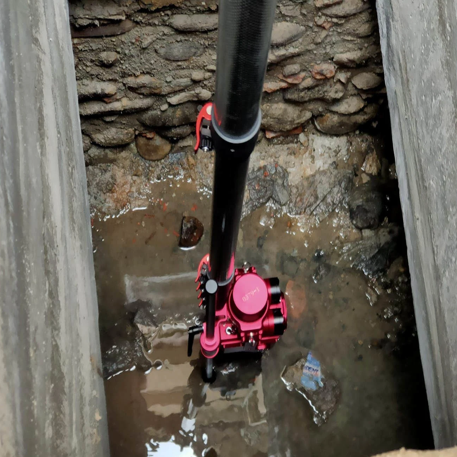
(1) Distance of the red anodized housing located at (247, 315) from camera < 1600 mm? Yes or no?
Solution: yes
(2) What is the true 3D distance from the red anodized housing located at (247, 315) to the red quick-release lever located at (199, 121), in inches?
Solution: 14.5
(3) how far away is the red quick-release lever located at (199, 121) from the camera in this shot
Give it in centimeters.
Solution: 80.4
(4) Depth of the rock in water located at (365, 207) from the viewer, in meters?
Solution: 1.319
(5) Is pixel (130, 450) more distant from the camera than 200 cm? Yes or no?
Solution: no
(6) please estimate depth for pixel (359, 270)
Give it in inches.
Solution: 51.0
